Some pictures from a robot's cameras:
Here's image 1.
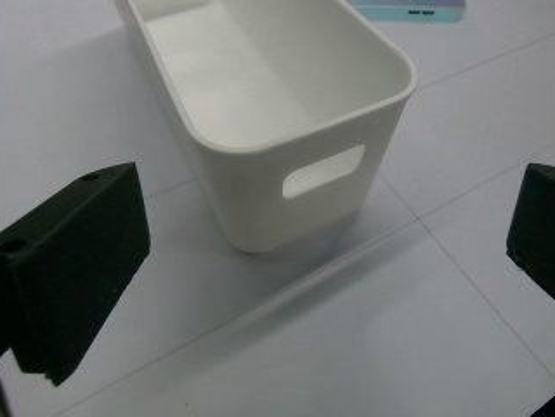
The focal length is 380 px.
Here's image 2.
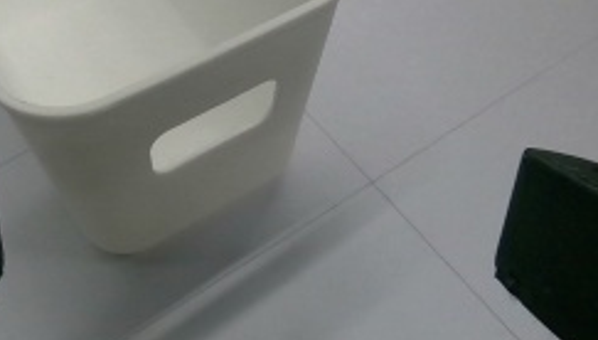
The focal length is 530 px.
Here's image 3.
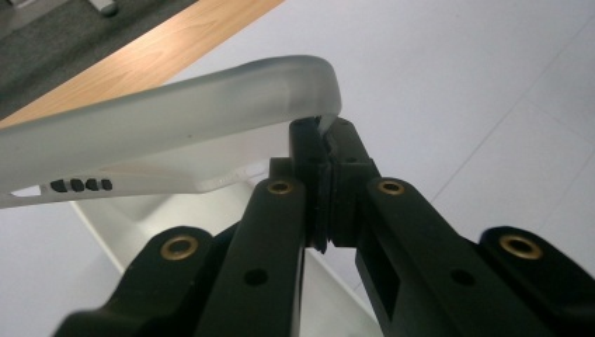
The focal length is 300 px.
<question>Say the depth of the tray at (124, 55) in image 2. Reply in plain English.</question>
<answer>It's 0.239 m away.</answer>
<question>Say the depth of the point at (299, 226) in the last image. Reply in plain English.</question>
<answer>I'd estimate 0.067 m.</answer>
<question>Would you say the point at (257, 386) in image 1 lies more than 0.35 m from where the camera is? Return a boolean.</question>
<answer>False</answer>
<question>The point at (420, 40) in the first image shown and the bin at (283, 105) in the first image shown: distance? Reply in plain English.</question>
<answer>Roughly 0.147 m in a straight line.</answer>
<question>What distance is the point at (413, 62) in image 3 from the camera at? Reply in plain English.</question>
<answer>Looks like 0.366 m.</answer>
